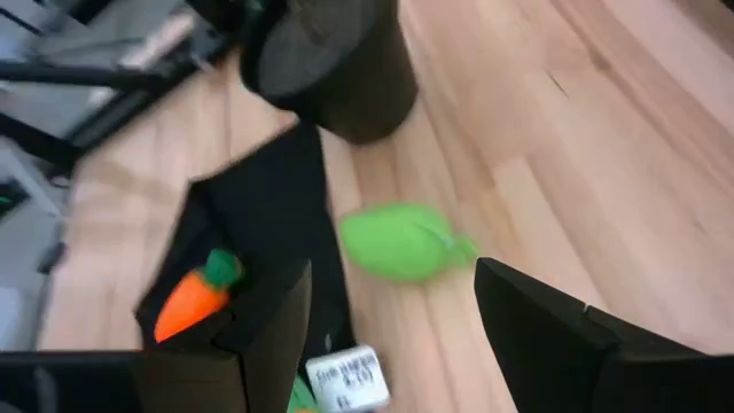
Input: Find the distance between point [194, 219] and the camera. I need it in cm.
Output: 37 cm or so.
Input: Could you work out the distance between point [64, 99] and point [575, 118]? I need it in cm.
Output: About 80 cm.
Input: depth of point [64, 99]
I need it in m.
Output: Approximately 0.66 m.
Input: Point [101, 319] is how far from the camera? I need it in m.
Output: Estimated at 0.41 m.
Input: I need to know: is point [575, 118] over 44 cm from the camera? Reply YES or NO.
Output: NO
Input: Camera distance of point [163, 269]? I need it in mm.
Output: Close to 369 mm.
